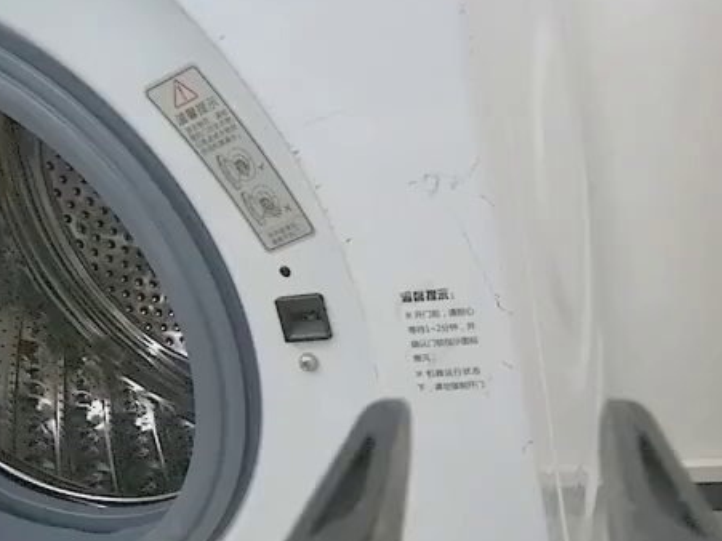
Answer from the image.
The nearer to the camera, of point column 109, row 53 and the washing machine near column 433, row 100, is the washing machine near column 433, row 100.
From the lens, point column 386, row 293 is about 32.7 centimetres away.
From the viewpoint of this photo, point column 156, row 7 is 33.9 centimetres away.
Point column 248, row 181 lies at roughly 35.2 centimetres from the camera.
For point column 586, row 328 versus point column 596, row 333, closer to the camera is point column 586, row 328.
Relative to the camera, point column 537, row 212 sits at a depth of 39.4 centimetres.
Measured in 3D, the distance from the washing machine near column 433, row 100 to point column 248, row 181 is 9.5 centimetres.
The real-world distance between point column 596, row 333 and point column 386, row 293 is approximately 44.0 centimetres.
